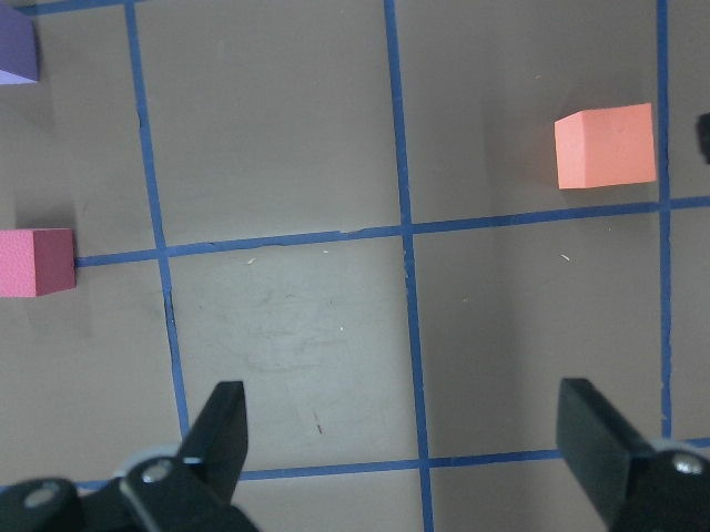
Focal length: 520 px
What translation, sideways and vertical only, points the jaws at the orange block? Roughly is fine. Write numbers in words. right: one hundred seventy-five millimetres, up: seventy-nine millimetres
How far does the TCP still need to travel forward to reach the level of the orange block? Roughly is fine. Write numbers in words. two hundred eighty-six millimetres
